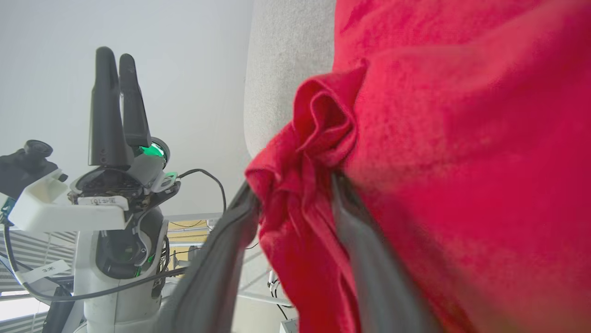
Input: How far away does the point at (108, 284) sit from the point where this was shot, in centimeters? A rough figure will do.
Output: 20 cm from the camera.
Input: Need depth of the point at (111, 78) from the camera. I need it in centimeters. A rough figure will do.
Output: It's roughly 16 cm from the lens.
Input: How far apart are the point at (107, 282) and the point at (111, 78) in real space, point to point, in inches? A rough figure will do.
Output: Roughly 7 in in a straight line.
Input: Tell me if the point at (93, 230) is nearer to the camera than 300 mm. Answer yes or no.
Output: yes
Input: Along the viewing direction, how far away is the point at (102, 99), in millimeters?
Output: Close to 157 mm.
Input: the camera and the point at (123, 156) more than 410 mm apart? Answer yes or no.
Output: no
